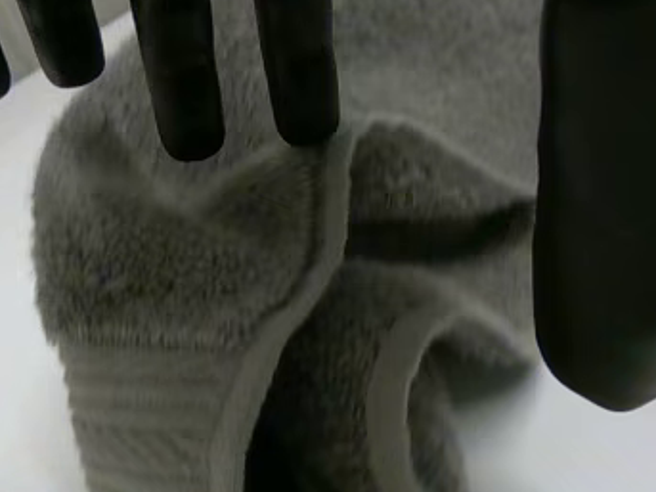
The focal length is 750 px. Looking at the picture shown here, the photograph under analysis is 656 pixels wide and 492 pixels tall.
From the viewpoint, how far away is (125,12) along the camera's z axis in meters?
0.756

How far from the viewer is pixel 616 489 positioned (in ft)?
0.794

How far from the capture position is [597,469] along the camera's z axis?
0.248 meters

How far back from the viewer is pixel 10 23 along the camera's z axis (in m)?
0.694
